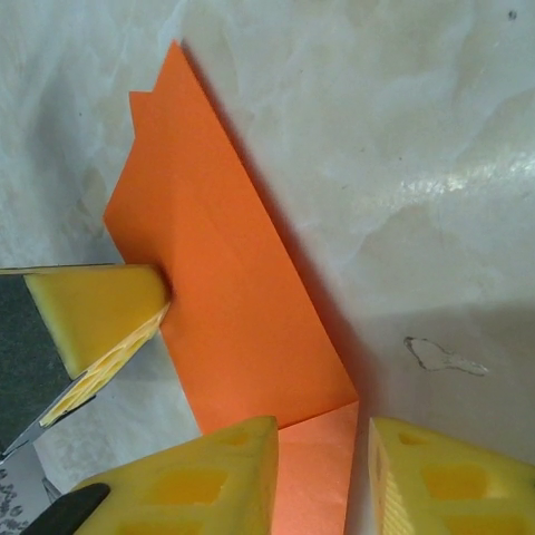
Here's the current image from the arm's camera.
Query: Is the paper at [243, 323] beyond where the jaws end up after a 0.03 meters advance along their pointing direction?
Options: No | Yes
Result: Yes
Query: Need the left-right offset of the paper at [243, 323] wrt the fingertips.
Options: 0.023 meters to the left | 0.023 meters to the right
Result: 0.023 meters to the left
